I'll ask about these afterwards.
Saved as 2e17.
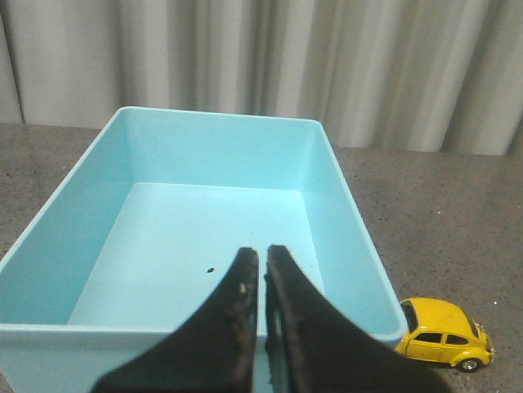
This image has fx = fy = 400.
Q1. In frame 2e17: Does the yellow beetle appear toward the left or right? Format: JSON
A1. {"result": "right"}

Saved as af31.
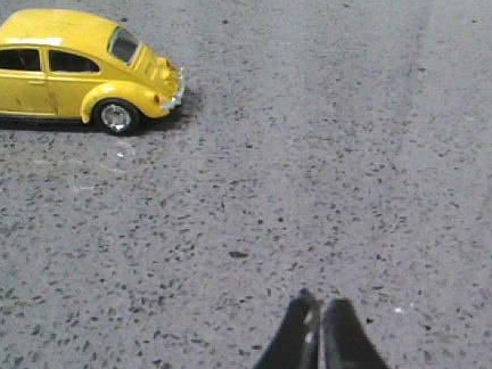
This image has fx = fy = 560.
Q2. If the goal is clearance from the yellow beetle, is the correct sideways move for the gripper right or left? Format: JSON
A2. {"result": "right"}

